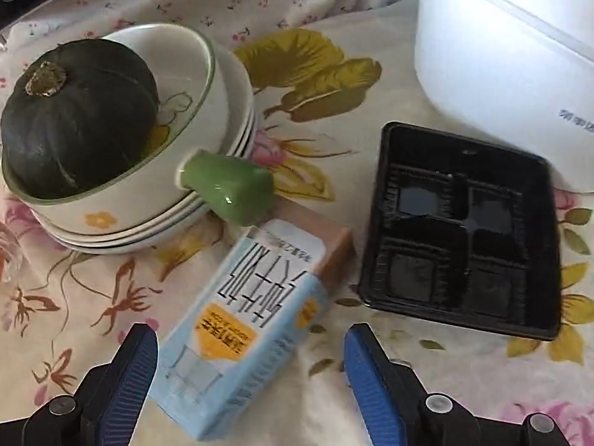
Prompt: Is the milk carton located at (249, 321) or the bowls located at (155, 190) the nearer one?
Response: It looks like the milk carton is nearer.

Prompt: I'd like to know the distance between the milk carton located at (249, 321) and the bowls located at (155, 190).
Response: I get 8.5cm.

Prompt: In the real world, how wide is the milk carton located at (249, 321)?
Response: Close to 5.3cm.

